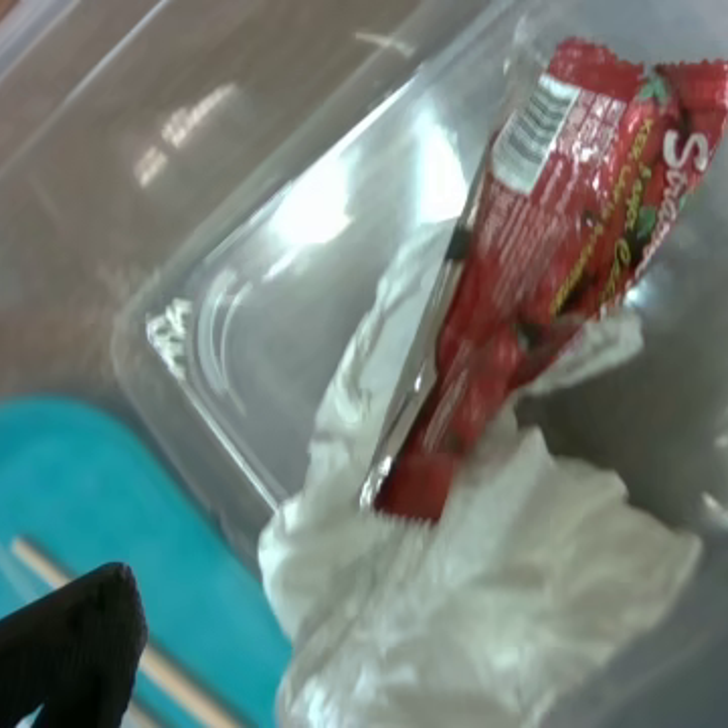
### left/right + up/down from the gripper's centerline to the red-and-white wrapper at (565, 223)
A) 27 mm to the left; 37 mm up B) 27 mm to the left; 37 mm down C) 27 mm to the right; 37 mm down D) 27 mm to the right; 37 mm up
D

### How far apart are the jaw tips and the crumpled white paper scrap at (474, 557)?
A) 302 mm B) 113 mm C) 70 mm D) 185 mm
C

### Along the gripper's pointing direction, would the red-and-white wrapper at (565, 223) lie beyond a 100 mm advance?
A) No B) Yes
A

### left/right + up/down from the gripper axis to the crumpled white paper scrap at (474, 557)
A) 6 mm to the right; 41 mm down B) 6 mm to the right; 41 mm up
A

